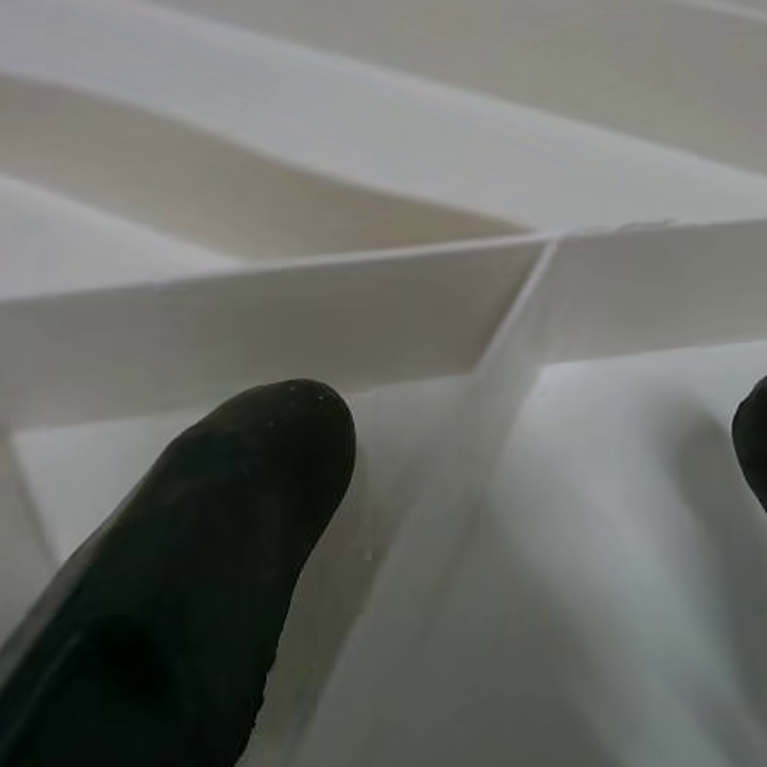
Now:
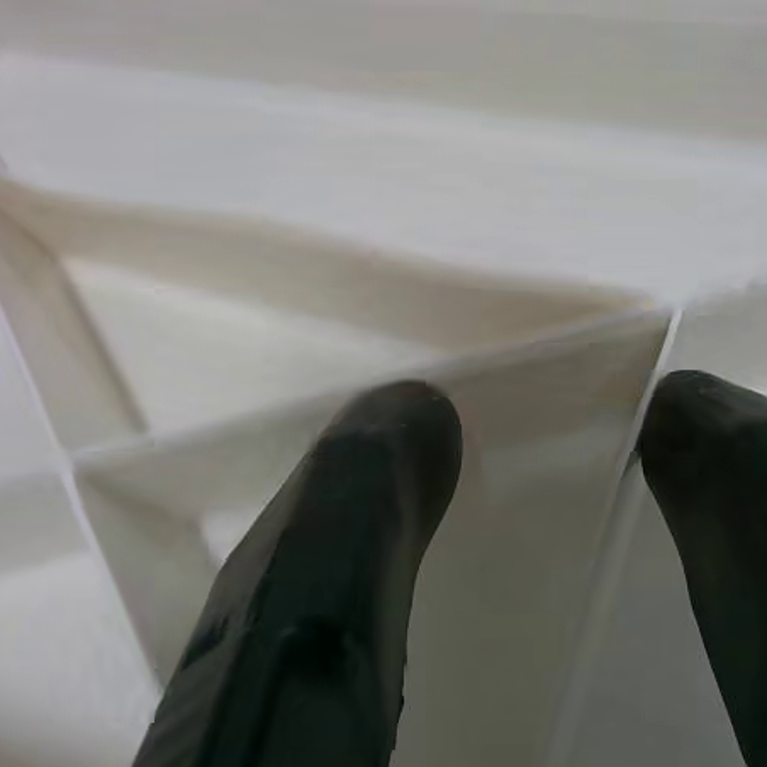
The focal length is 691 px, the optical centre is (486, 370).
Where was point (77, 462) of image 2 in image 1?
out of view
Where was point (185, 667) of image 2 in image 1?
on the gripper
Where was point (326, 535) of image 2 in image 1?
on the gripper
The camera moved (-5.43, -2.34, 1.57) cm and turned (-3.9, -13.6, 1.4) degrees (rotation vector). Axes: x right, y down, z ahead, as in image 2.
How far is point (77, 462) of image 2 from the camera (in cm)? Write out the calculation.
In image 1: out of view, so can't triangulate
Depth ≈ 13.4 cm
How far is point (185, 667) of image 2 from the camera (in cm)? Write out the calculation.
In image 1: it moves with the camera, so can't triangulate
Depth ≈ 6.1 cm
